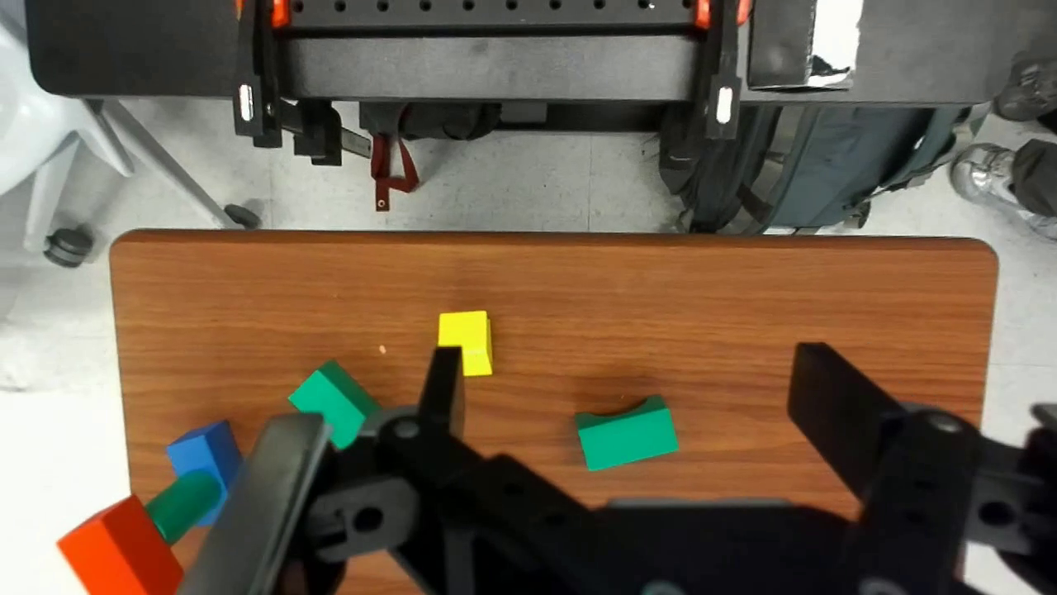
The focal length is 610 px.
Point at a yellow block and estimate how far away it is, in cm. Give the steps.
Position in the image: (464, 333)
Endpoints: (463, 312), (466, 376)
Size in the image = √((466 − 463)² + (376 − 312)²) = 64 px
Physical size ≈ 4.0 cm
Distance = focal length × physical size / size in the image = 610 × 4.0 / 64 = 38.1 cm
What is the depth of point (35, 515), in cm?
127.9
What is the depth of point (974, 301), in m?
0.387
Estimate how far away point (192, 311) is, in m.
0.421
